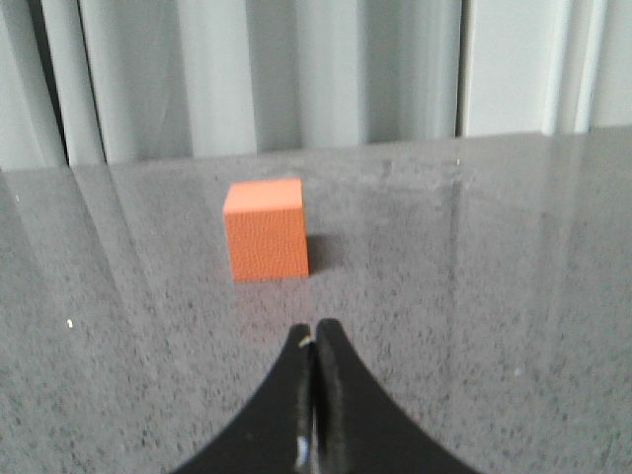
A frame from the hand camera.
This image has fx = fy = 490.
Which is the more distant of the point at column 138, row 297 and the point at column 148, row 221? point at column 148, row 221
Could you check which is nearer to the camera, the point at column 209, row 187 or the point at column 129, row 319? point at column 129, row 319
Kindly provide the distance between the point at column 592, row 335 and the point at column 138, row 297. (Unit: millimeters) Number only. 310
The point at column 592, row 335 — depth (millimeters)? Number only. 295
